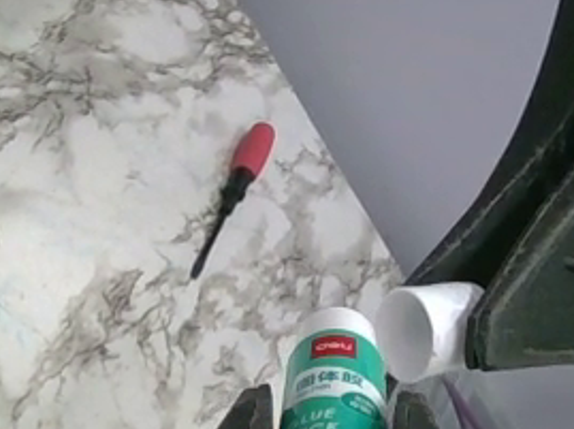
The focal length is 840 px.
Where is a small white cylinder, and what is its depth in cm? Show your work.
Pixel: (421, 321)
Edges: (426, 287), (434, 374)
Span in pixels = √((434 − 426)² + (374 − 287)²) = 87 px
Physical span ≈ 1.9 cm
Distance = focal length × physical span ÷ span in pixels = 840 × 1.9 ÷ 87 = 18.3 cm
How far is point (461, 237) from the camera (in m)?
0.202
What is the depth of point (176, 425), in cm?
50.4
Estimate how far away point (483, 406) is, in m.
0.868
